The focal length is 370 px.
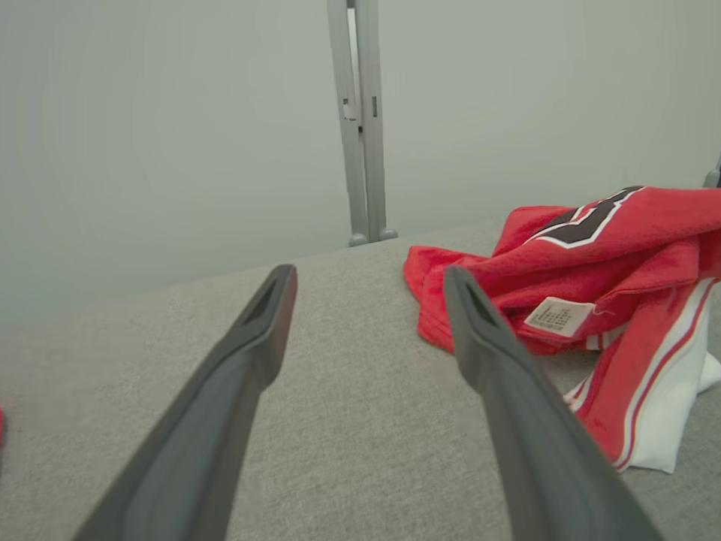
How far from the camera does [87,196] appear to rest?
58.0cm

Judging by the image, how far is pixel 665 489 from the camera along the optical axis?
0.603 feet

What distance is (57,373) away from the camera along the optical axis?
288 mm

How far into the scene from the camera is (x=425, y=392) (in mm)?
242

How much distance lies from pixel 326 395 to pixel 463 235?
277mm

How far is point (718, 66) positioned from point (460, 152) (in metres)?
0.68

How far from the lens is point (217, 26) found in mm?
520

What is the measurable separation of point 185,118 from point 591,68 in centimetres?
78.0

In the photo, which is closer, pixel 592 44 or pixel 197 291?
pixel 197 291

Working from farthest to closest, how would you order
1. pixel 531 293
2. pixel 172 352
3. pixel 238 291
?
pixel 238 291
pixel 172 352
pixel 531 293

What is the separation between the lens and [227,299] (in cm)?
35.9

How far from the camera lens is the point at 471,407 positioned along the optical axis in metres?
0.23

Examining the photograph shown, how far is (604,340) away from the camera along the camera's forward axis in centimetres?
22.4

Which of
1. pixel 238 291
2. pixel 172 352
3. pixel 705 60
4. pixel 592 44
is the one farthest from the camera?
pixel 705 60

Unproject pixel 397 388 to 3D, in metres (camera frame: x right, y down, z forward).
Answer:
(0.025, 0.078, 0.247)

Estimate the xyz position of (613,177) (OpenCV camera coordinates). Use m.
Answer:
(0.615, -0.225, 0.871)

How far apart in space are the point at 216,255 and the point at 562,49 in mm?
773

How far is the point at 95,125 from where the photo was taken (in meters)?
0.54

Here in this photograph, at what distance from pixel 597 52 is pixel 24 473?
1007mm

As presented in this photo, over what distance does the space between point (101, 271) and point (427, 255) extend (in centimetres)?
60.3

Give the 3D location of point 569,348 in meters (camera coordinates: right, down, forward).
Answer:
(0.145, 0.054, 0.254)

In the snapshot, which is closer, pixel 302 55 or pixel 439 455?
pixel 439 455

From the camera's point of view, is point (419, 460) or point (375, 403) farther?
point (375, 403)
